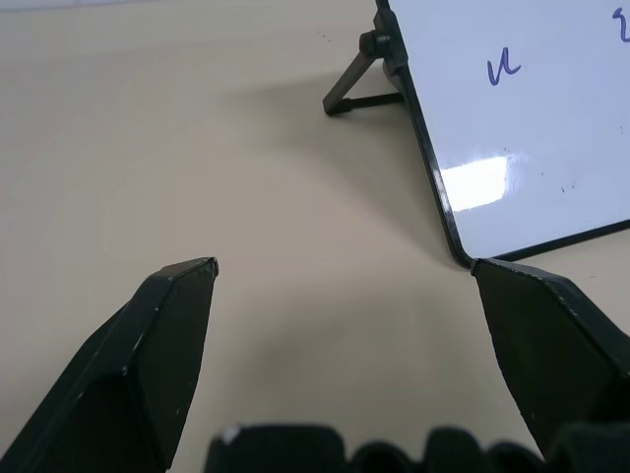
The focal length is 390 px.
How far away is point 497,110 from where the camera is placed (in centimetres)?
17.6

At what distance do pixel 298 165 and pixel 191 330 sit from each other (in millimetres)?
137

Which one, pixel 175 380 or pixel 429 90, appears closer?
pixel 175 380

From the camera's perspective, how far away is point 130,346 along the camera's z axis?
2.40 inches

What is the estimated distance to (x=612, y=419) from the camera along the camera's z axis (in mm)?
60

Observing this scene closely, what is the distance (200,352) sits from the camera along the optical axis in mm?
89

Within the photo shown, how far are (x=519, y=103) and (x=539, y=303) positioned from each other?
0.14 meters

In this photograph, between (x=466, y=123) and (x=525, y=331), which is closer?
(x=525, y=331)

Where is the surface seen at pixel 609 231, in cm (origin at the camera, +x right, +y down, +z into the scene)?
(13.5, -0.4, 17.4)

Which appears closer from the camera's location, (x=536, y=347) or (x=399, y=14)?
(x=536, y=347)

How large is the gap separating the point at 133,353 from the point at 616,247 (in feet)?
0.66

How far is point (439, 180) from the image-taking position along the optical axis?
0.548 ft

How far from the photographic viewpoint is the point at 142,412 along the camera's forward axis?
61mm

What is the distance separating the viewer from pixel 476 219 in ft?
0.55

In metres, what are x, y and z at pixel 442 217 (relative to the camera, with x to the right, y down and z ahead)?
(0.055, -0.010, 0.166)

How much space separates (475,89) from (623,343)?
0.476 ft

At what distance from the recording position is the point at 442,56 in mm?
176

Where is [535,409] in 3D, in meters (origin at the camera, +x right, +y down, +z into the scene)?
(0.044, 0.033, 0.075)

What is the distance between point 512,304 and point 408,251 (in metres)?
0.09

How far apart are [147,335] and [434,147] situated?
14.5cm

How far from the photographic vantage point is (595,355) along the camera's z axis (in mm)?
61
